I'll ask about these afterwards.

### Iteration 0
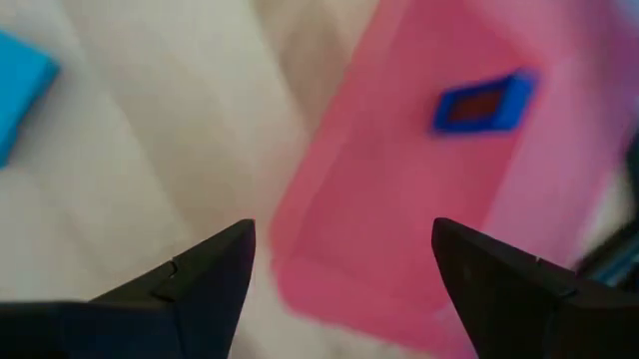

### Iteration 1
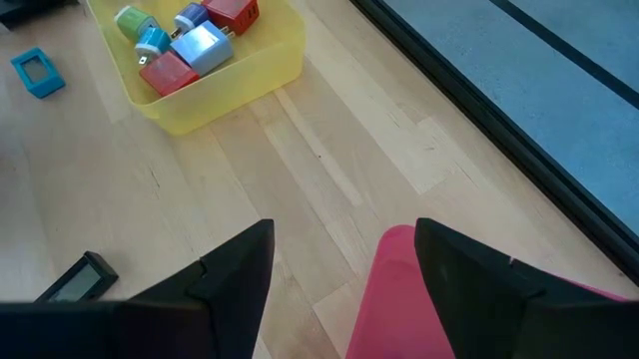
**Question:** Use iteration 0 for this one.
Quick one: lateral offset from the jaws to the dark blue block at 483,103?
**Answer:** right: 9.3 centimeters

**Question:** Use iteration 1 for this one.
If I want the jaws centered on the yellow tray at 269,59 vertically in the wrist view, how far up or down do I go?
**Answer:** up: 5.2 centimeters

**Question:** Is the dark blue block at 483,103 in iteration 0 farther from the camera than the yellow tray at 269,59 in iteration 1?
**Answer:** no

